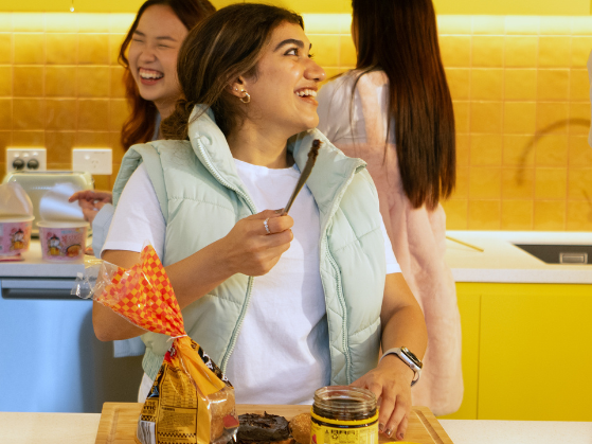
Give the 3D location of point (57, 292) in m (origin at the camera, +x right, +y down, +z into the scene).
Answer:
(-0.62, 0.19, 2.35)

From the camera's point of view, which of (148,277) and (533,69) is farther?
(533,69)

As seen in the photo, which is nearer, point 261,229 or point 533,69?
point 261,229

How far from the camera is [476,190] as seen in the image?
3.23 metres

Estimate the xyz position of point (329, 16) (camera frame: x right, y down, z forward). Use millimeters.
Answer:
(106, -666, 3035)

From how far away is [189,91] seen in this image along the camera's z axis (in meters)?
1.57

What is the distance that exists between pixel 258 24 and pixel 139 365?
1.20m

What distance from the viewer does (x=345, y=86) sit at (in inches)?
82.8

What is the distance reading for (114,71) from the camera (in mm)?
3005

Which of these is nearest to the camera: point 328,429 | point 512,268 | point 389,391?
point 328,429

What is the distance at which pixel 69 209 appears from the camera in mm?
2524

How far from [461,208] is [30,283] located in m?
1.53

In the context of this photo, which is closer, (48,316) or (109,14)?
(48,316)

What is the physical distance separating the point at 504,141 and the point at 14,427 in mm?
2325

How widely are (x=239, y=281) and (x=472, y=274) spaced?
1.27 meters

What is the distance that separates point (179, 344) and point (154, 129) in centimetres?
138

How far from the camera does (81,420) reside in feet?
4.15

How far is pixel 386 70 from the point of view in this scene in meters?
2.11

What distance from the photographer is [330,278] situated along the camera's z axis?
143 cm

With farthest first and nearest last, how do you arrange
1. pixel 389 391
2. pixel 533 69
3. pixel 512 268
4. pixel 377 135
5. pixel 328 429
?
1. pixel 533 69
2. pixel 512 268
3. pixel 377 135
4. pixel 389 391
5. pixel 328 429

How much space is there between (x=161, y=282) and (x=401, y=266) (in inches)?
43.1

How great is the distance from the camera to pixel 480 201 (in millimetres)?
3231

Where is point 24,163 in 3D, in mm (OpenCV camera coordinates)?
(-896, -192, 2976)
